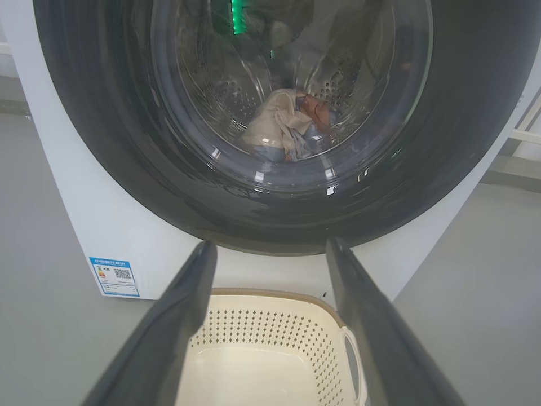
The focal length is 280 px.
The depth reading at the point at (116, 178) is 0.331 metres.
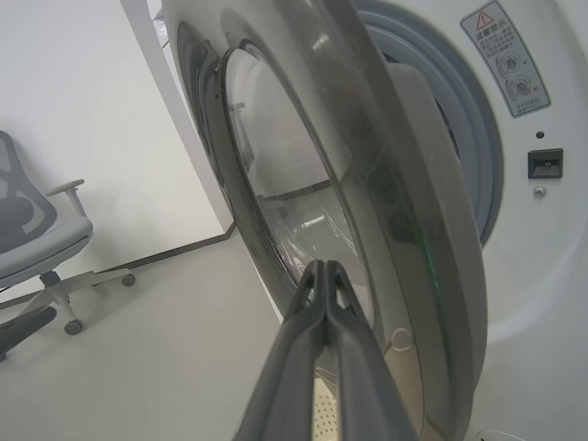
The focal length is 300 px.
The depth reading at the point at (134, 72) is 1.405 metres.
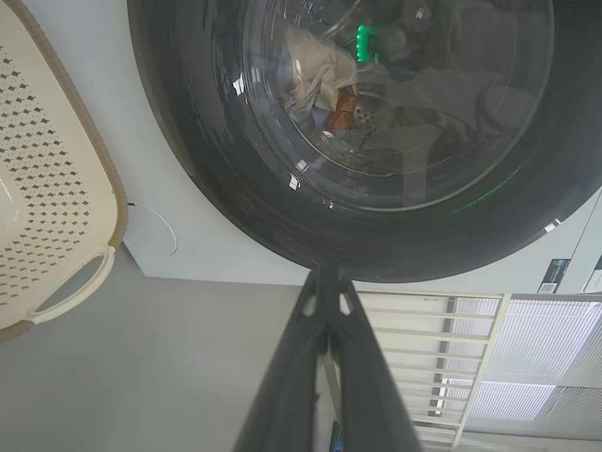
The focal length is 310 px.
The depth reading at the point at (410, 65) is 0.356 metres.
